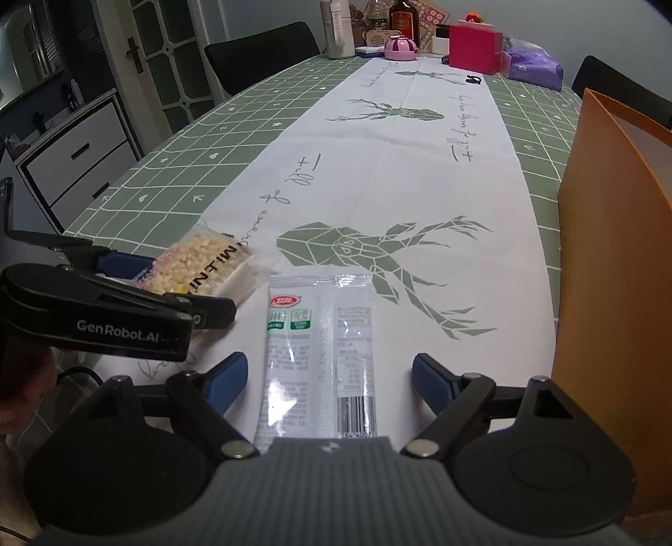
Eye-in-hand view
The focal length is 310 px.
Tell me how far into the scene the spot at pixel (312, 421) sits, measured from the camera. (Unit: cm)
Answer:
approximately 14.9 centimeters
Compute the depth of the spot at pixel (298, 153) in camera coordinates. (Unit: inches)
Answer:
approximately 13.1 inches
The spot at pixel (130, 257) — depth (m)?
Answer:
approximately 0.195 meters
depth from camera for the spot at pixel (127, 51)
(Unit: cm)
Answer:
approximately 116.7 centimeters
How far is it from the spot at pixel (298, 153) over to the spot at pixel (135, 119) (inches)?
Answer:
approximately 73.0 inches
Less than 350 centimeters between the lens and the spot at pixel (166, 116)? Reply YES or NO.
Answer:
YES
